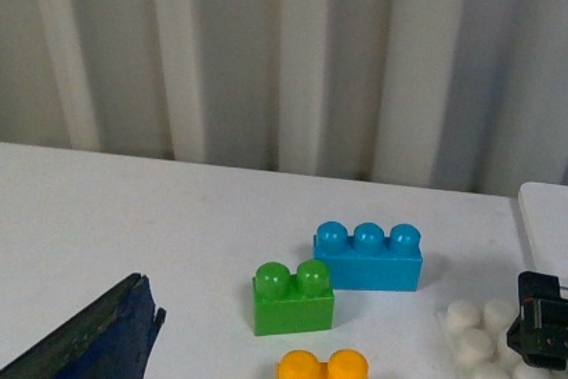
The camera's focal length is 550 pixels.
Prompt: What's the fingertip-to-target distance if the target is the blue three-stud brick @ 366,260? Tell me briefly.
Response: I estimate 38.7 cm.

Prompt: What's the fingertip-to-target distance if the target is the green brick @ 292,302? Tell me briefly.
Response: I estimate 34.3 cm.

